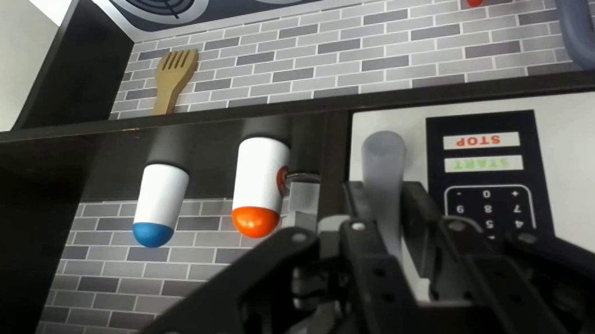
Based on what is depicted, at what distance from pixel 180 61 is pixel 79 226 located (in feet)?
0.647

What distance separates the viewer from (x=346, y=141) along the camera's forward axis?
0.213 m

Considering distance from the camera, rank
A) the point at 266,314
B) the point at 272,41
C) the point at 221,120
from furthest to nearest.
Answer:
the point at 272,41 → the point at 221,120 → the point at 266,314

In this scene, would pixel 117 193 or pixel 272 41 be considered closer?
pixel 117 193

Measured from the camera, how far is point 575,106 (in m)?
0.181

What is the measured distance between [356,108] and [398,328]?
0.152 m

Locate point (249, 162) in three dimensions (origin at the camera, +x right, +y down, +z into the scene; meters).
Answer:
(-0.029, -0.003, 0.251)

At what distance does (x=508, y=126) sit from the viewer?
0.188 metres

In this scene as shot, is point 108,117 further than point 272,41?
Yes

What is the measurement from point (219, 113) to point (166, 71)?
0.242 meters

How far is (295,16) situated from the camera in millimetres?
434

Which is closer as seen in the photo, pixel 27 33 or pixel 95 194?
pixel 95 194

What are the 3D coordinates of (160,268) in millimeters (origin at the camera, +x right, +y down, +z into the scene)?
(-117, 87, 363)

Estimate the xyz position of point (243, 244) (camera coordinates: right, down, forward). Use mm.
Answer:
(-44, 63, 344)

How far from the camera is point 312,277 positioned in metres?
0.120

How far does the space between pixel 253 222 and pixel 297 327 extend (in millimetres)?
123

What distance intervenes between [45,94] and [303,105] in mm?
299

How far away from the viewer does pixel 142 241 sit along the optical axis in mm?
297

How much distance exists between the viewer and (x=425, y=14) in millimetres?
378

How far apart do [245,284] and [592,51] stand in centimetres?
25.8

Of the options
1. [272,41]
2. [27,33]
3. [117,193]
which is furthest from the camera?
[27,33]

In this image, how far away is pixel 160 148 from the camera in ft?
0.940

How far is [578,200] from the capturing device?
0.167m
